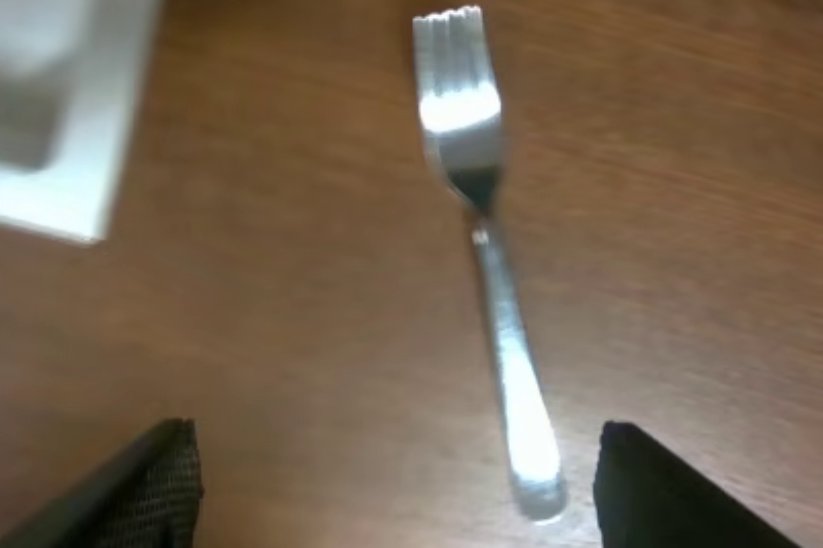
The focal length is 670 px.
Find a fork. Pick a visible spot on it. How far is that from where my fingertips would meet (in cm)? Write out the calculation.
Where the fingertips would meet: at (388, 453), depth ~ 9.5 cm
Fork: at (452, 60), depth ~ 24.2 cm
Forward = object depth - fingertip depth = 24.2 - 9.5 = 14.7 cm
Right of the fingertips ~ 2.3 cm
Down from the fingertips ~ -8.9 cm
Straight-line distance = sqrt(forward**2 + right**2 + down**2) = sqrt(14.7**2 + 2.3**2 + (-8.9)**2) = 17.3 cm
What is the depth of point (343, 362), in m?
0.247
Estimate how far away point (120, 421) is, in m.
0.245
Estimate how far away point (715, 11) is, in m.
0.247
